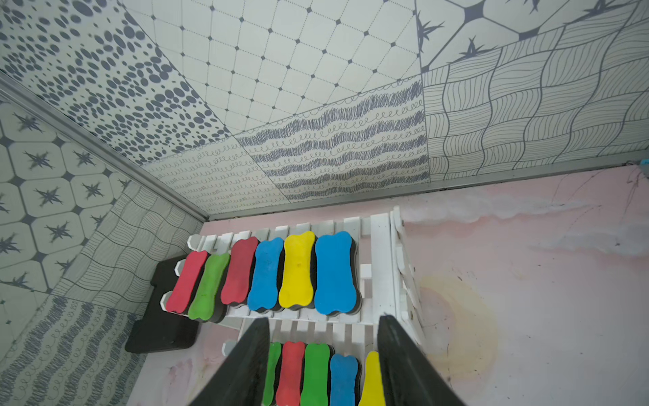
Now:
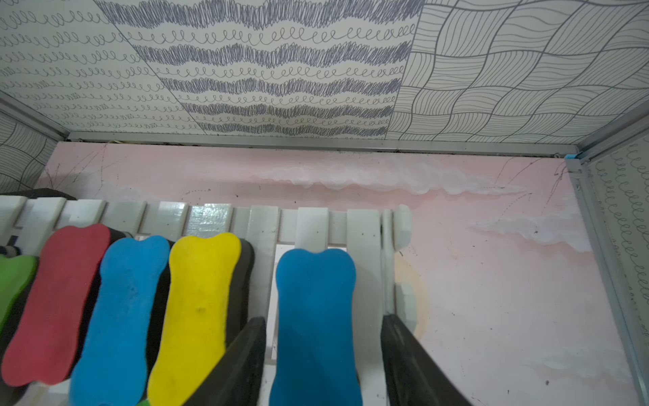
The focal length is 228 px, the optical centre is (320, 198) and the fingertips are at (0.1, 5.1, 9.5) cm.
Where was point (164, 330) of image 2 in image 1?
[284, 274]
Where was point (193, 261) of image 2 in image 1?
[294, 244]
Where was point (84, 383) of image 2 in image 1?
[253, 299]
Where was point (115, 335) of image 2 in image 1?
[263, 279]
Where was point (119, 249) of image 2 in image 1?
[262, 245]
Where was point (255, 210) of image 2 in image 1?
[321, 223]
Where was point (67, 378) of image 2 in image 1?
[245, 300]
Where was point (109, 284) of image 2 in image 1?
[259, 259]
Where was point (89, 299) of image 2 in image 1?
[252, 267]
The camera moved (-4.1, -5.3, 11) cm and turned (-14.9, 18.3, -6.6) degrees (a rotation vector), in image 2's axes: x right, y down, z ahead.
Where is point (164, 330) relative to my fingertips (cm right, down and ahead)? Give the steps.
Same point in image 1: (284, 274)
Lens distortion: small
With the camera's turn undone = (284, 274) rotated by (14.9, -18.3, 6.6) degrees = (200, 207)
Parallax in y = 207 - 330 = -123 px
Pixels from centre = 207 - 198 = 9 px
Depth = (focal length * move down - pixels from centre * move ahead) / parallax = (228 * (-5.3) - 9 * 11) / (-123) = (-1208.4 - 99) / (-123) = -1307.4 / (-123) = 10.6 cm
Right of the camera ≈ -7.3 cm
Down from the camera ≈ 5.7 cm
From the fingertips = (right, down, depth) - fingertips = (-7.3, 5.7, 10.6) - (0.1, 5.1, 9.5) = (-7.4, 0.6, 1.1) cm
Between the fingers? no
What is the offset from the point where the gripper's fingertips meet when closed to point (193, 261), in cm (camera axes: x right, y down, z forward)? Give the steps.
Same point in image 1: (294, 244)
Lens distortion: small
With the camera's turn undone = (294, 244) rotated by (14.9, -18.3, 6.6) degrees = (213, 177)
Parallax in y = 177 - 261 = -84 px
Pixels from centre = 177 - 198 = -21 px
Depth = (focal length * move down - pixels from centre * move ahead) / parallax = (228 * (-5.3) - (-21) * 11) / (-84) = (-1208.4 - (-231)) / (-84) = -977.4 / (-84) = 11.6 cm
Right of the camera ≈ -6.5 cm
Down from the camera ≈ 3.0 cm
From the fingertips = (right, down, depth) - fingertips = (-6.5, 3.0, 11.6) - (0.1, 5.1, 9.5) = (-6.6, -2.1, 2.1) cm
Between the fingers? no
